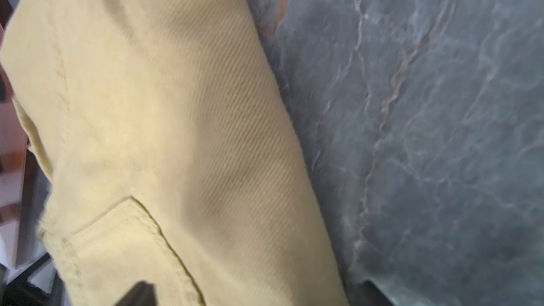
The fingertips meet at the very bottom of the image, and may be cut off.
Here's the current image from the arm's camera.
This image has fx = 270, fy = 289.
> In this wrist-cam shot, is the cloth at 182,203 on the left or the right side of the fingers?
Left.
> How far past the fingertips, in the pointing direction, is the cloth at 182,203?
Roughly 1.2 in.
